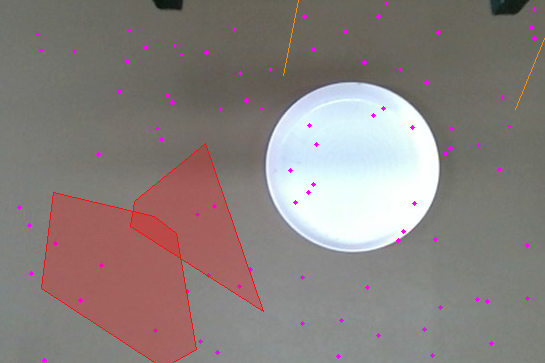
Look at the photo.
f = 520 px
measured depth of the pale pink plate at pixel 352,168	57.5 cm
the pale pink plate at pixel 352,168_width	18.5 cm
